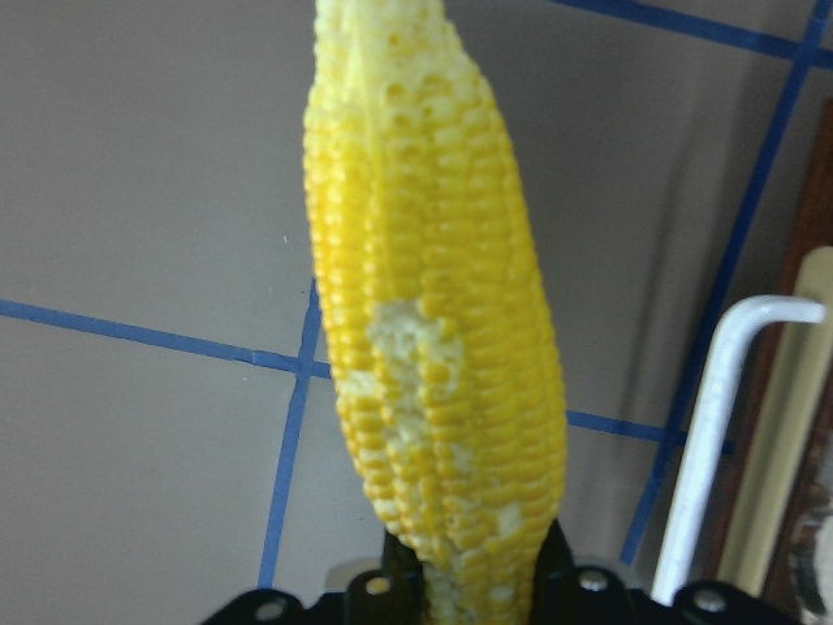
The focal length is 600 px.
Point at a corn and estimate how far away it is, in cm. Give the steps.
Location: (437, 326)
Edges: (324, 327), (543, 291)
Span in pixels = √((543 - 324)² + (327 - 291)²) = 222 px
Real span ≈ 4.5 cm
Distance from the camera = focal length · real span / span in pixels = 600 · 4.5 / 222 = 12.2 cm
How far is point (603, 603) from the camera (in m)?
0.118
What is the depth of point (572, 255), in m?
0.389
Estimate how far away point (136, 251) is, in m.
0.382
